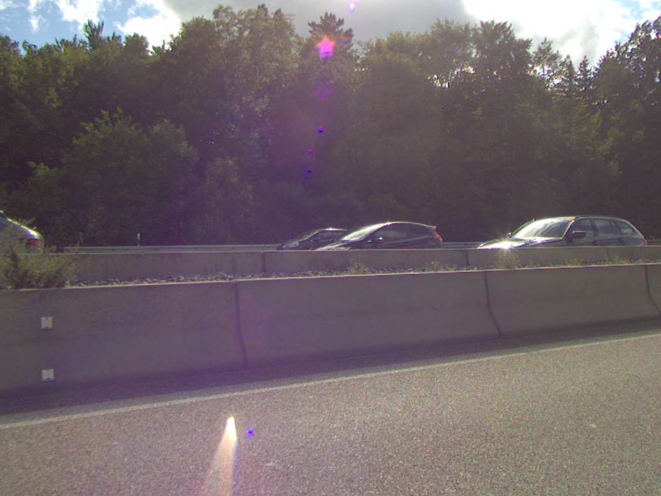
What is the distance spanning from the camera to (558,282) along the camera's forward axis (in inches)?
357

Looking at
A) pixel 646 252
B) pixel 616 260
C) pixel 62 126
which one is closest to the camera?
pixel 616 260

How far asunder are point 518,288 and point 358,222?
109 ft

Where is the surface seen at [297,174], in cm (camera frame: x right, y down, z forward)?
(-262, -552, 4879)

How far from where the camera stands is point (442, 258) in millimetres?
9609

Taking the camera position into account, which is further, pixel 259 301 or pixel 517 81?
pixel 517 81

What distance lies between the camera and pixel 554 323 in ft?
28.5

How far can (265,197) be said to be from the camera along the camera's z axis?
4049cm

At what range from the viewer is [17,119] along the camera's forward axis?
119 feet

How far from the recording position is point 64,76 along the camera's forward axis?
43680 millimetres

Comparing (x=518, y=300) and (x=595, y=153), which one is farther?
(x=595, y=153)

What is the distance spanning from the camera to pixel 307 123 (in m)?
48.3

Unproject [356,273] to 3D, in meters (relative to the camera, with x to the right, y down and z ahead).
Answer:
(0.29, 0.27, 7.16)

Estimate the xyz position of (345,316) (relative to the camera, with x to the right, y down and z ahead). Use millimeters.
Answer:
(154, 722, 7052)

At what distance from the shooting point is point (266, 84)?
187 feet

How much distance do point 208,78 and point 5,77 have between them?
1455 cm

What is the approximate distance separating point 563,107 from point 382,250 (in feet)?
223

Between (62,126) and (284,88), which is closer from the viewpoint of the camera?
(62,126)

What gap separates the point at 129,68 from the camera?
45.7 meters

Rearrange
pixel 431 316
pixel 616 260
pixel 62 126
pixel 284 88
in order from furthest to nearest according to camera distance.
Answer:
pixel 284 88 > pixel 62 126 > pixel 616 260 > pixel 431 316

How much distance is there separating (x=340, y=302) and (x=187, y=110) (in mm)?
42232

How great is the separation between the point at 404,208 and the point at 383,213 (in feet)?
5.55

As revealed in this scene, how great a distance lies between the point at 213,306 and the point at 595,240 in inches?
406
